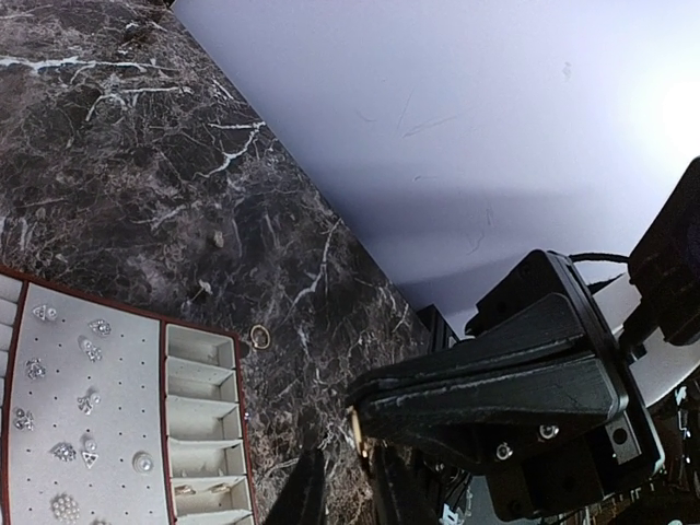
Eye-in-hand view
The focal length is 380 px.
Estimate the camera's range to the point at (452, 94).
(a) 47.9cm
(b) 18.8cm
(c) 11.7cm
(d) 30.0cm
(a)
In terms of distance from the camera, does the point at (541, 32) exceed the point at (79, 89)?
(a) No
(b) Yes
(b)
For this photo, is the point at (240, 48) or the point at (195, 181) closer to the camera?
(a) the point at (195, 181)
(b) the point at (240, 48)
(a)
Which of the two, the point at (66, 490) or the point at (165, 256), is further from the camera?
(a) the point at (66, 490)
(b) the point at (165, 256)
(b)
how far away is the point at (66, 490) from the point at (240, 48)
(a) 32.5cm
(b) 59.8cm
(b)
